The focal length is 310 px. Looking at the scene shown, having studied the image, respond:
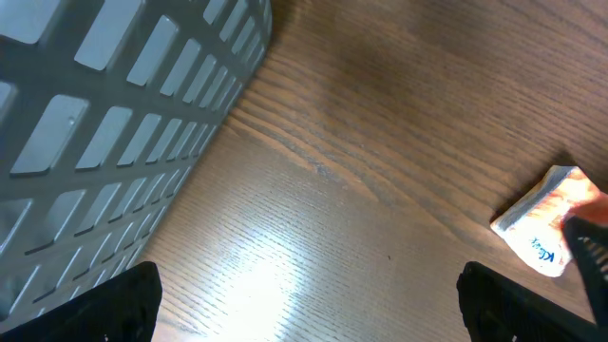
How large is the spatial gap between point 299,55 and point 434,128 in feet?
0.44

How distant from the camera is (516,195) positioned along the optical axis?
0.26 meters

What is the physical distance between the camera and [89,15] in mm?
79

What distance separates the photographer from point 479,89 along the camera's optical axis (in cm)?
26.2

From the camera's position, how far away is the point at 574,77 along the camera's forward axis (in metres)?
0.25

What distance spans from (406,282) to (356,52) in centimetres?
20.8

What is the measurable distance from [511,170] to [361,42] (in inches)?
6.69

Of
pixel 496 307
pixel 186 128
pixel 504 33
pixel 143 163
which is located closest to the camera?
pixel 496 307

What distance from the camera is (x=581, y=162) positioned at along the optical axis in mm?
256

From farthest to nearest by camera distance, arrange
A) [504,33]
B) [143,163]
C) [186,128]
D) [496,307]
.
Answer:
1. [504,33]
2. [186,128]
3. [143,163]
4. [496,307]

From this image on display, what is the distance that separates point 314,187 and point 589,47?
0.26 meters

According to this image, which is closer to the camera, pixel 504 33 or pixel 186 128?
pixel 186 128

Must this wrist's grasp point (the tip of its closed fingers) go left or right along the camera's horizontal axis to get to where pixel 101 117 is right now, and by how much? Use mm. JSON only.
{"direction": "left", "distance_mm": 70}

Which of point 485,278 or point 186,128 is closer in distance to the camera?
point 485,278

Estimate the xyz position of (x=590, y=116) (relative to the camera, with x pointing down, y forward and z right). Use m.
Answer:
(-0.046, 0.254, 0.236)

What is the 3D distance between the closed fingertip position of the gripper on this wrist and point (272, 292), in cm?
20.6

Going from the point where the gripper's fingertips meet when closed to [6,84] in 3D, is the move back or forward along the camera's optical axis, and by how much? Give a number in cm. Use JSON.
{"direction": "back", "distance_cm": 2.5}

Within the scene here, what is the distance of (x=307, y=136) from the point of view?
27.6 centimetres

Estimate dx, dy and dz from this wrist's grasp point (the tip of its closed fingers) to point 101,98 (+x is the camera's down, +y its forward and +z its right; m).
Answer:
(-0.058, 0.004, -0.066)

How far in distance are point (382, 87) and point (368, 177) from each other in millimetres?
79

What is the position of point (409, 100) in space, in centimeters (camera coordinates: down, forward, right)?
(-6.2, 26.7, 9.0)

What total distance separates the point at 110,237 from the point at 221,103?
0.11m

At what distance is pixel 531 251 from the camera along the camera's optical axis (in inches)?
9.31

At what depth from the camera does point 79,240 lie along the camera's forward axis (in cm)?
14.5

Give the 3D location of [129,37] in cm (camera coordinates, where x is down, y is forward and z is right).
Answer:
(-4.2, 9.5, -5.5)

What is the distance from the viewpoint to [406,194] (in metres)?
0.27

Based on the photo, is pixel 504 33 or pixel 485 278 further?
pixel 504 33
